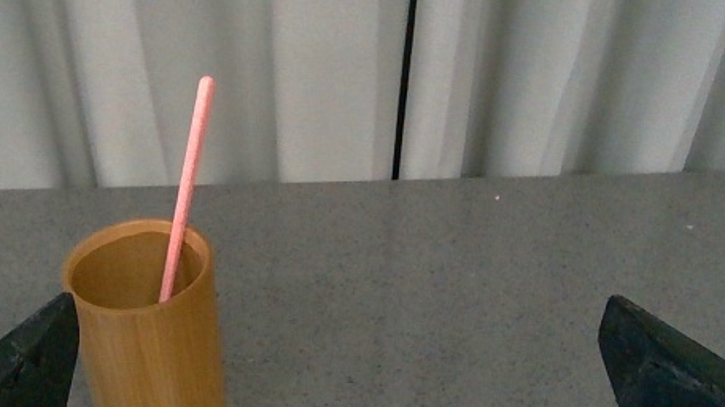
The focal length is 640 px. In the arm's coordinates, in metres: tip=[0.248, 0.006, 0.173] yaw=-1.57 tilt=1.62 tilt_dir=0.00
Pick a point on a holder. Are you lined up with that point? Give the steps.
Holder: pixel (150, 358)
Where the gripper would land if lowered straight down: below the picture
Gap right in the picture ≈ -0.077 m
Gap up in the picture ≈ 0.165 m
Picture right, in the arm's axes = (cos(yaw), sin(yaw)) = (cos(-1.57), sin(-1.57)) = (0.001, -1.000)
Picture up, in the arm's axes = (-sin(yaw), cos(yaw)) = (1.000, 0.001)
Move = gap right * picture right + gap up * picture up = -0.077 * (0.001, -1.000) + 0.165 * (1.000, 0.001) = (0.165, 0.077) m
New position = tip + move = (0.248, 0.006) + (0.165, 0.077) = (0.413, 0.083) m
Length of the move = sqrt(0.165^2 + 0.077^2) = 0.182 m
Lined up (within 0.02 m)? 0.182 >= 0.02, so no
